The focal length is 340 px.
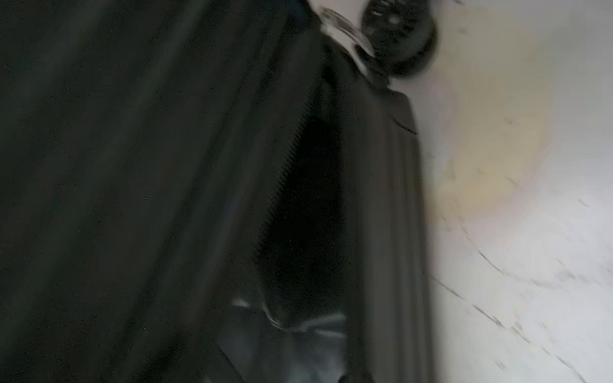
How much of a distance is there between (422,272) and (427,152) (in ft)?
0.277

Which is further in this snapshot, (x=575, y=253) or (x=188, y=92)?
(x=575, y=253)

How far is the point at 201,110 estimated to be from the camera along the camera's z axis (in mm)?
135

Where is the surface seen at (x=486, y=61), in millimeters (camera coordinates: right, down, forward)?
(126, -84, 227)

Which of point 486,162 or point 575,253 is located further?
point 486,162

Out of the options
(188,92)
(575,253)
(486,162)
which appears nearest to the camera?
(188,92)

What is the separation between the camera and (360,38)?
27.1 cm

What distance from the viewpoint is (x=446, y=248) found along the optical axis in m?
0.238

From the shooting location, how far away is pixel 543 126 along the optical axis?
0.652 feet

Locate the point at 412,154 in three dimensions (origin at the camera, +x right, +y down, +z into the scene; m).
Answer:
(0.079, -0.025, 0.244)

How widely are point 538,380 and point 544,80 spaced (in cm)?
17.3

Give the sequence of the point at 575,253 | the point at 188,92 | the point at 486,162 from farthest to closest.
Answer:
the point at 486,162
the point at 575,253
the point at 188,92

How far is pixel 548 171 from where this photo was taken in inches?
7.68

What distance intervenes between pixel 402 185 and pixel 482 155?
6.1 centimetres

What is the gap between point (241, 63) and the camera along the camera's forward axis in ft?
0.485

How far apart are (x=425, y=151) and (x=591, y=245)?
0.120 metres

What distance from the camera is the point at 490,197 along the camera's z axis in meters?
0.219

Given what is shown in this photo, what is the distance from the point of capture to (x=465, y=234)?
0.751ft

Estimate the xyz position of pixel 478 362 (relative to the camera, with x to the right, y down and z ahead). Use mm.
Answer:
(116, 107, 216)

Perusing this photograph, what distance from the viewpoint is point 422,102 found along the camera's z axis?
26.0cm

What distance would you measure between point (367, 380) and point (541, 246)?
170mm

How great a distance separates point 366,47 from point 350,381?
238mm
